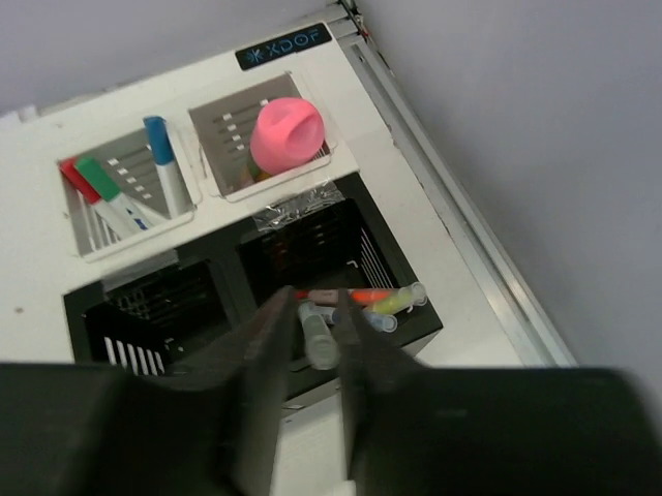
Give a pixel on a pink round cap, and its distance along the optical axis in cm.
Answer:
(287, 135), 23.2 cm

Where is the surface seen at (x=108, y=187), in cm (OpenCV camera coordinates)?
(-15.0, -4.5, 27.1)

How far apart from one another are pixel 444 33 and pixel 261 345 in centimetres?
35.7

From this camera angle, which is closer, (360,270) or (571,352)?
(360,270)

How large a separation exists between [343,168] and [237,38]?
34.9 cm

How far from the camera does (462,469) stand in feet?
0.131

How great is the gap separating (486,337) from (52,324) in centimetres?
37.9

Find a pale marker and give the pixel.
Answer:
(319, 346)

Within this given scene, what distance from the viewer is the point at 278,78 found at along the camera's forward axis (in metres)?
0.280

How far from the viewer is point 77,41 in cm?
43.2

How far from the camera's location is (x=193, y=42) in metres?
0.483

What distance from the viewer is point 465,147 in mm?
397

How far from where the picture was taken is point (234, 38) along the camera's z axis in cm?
49.7

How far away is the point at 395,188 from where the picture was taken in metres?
0.393

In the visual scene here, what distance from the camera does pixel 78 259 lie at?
0.782 feet

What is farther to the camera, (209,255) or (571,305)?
(571,305)

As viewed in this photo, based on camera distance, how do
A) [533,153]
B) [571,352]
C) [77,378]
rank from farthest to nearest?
[571,352], [533,153], [77,378]

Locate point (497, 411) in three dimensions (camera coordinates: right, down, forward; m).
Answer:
(0.013, 0.013, 0.033)

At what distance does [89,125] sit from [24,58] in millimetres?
92
